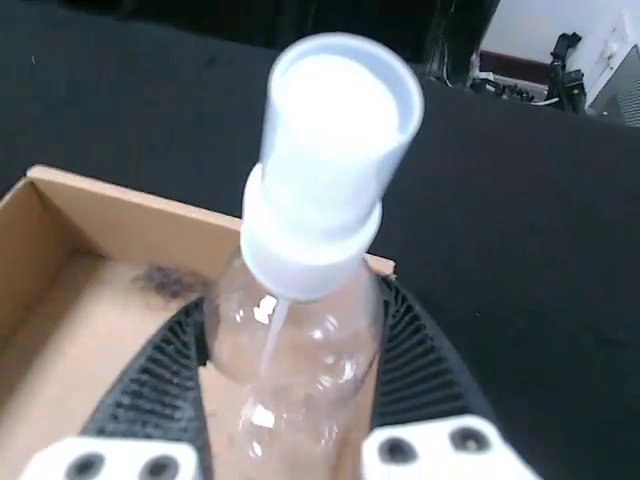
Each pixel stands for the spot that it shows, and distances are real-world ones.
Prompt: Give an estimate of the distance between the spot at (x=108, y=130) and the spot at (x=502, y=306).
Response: About 0.237 meters.

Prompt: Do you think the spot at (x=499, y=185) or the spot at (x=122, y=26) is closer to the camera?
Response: The spot at (x=499, y=185).

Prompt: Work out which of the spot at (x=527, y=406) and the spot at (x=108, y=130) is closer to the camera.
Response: The spot at (x=527, y=406).

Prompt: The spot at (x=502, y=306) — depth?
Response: About 0.225 meters.

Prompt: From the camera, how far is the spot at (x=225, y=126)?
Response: About 0.280 meters.

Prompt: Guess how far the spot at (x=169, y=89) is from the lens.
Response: About 0.292 meters.

